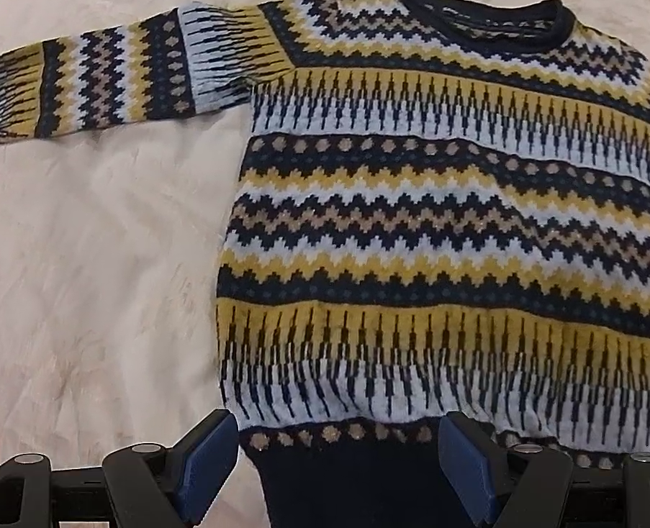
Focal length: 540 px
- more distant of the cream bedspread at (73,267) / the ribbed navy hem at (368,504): the cream bedspread
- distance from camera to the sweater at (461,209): 38.2 cm
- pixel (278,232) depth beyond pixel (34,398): 7.1 cm
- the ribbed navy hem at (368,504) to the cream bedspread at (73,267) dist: 26.4 cm
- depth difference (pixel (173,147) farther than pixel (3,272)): 7.0 cm
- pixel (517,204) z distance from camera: 38.7 cm
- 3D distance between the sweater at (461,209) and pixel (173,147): 23.6 cm
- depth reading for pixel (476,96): 44.6 cm
